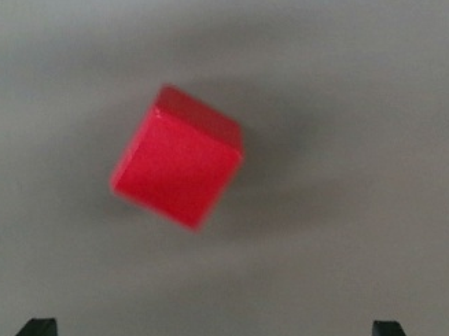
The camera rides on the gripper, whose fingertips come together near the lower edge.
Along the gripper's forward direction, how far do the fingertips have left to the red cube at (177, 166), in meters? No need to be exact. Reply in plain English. The forward distance from the fingertips along the gripper's pointing direction to the red cube at (177, 166) is 0.09 meters.
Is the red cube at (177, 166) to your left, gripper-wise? yes
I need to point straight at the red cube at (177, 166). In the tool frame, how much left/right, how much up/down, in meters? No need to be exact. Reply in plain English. The alignment correction needed for the red cube at (177, 166) in the end effector's frame is 0.02 meters left and 0.04 meters up.
